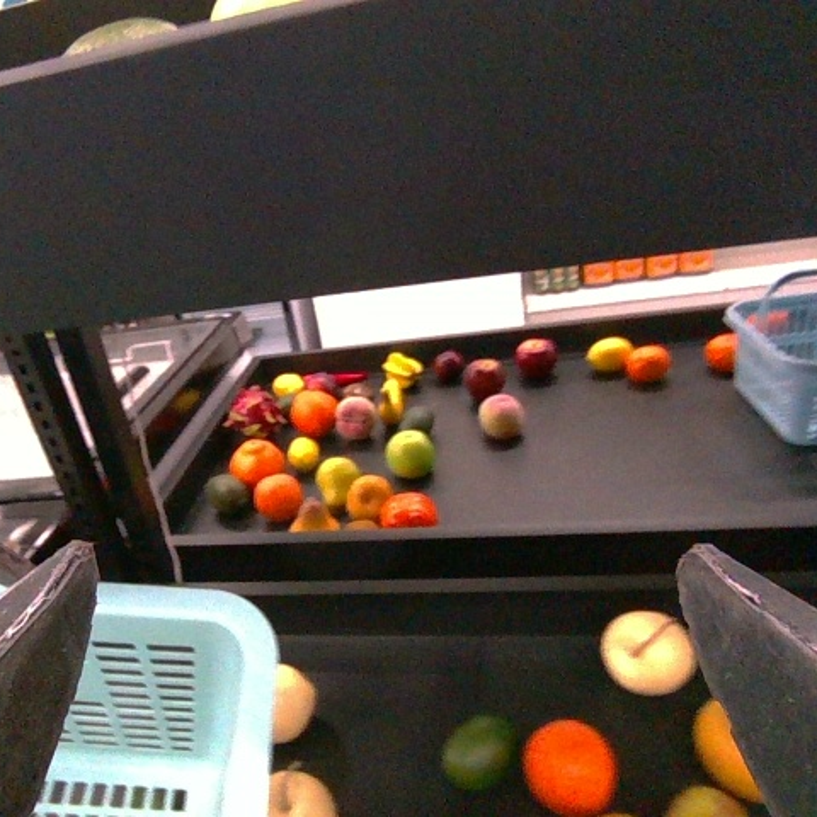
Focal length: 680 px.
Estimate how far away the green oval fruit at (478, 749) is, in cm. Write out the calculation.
Physical span ~ 5.6 cm
Endpoints: (457, 728), (504, 775)
Span in pixels = sqrt((504 - 457)**2 + (775 - 728)**2) = 66 px
Distance = focal length * physical span / span in pixels = 680 * 5.6 / 66 = 57.7 cm
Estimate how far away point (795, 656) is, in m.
0.08
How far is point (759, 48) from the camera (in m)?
0.18
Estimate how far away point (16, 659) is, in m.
0.08
